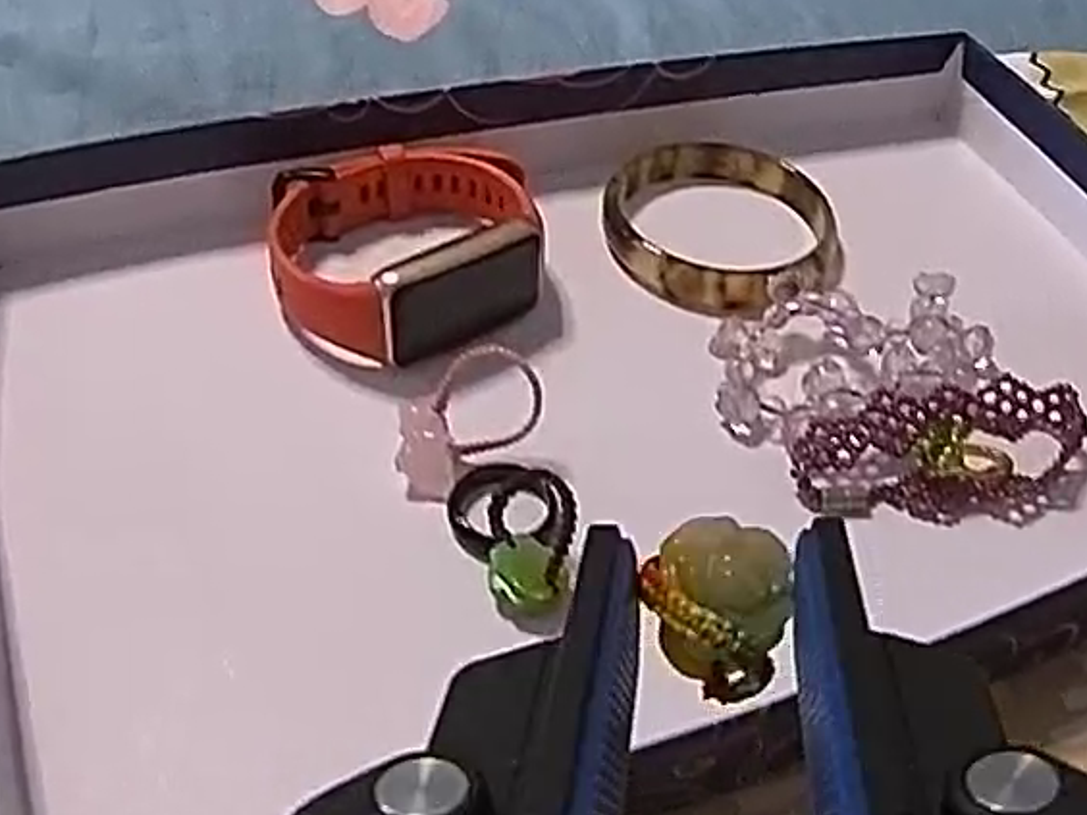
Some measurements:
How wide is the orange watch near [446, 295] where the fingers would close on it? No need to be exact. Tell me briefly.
It measures about 62 mm.

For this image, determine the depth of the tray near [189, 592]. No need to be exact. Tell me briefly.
206 mm.

